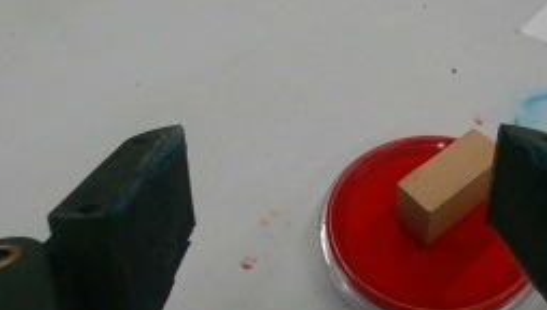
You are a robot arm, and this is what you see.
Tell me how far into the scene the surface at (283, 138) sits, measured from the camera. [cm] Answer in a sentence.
The surface at (283, 138) has a depth from the camera of 21.8 cm.
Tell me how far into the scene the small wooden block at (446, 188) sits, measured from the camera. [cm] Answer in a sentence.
The small wooden block at (446, 188) has a depth from the camera of 14.1 cm.
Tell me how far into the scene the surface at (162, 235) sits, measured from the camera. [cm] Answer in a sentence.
The surface at (162, 235) has a depth from the camera of 9.1 cm.
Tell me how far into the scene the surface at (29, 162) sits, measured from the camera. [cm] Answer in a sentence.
The surface at (29, 162) has a depth from the camera of 24.2 cm.
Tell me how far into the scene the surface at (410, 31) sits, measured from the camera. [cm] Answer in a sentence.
The surface at (410, 31) has a depth from the camera of 25.1 cm.
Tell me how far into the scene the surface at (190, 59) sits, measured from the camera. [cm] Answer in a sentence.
The surface at (190, 59) has a depth from the camera of 27.2 cm.
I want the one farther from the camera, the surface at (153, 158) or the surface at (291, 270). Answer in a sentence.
Of the surface at (153, 158) and the surface at (291, 270), the more remote from the camera is the surface at (291, 270).
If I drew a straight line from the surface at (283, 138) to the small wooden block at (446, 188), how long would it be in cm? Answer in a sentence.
The surface at (283, 138) and the small wooden block at (446, 188) are 9.3 cm apart.
